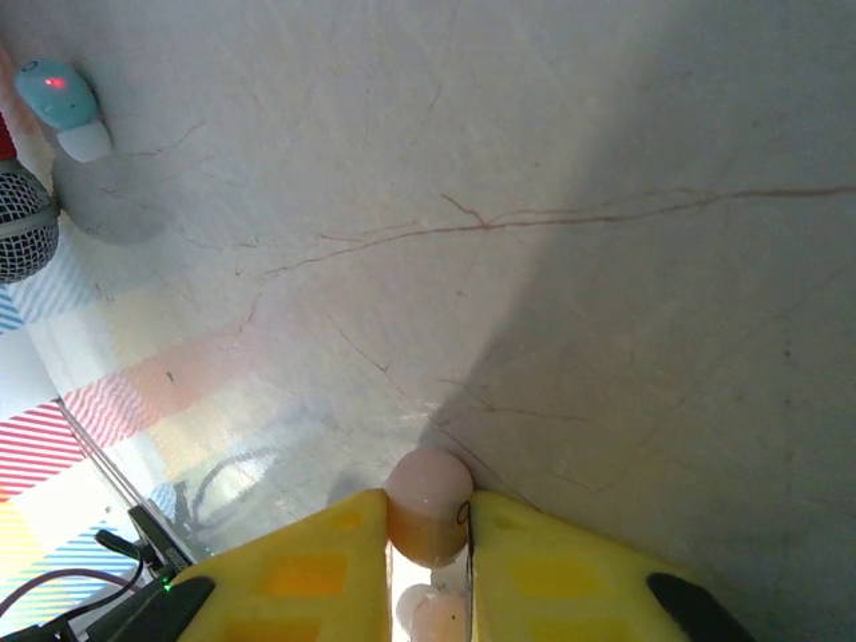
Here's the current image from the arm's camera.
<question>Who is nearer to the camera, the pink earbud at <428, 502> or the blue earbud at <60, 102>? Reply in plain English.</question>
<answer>Of the pink earbud at <428, 502> and the blue earbud at <60, 102>, the lower depth value goes to the pink earbud.</answer>
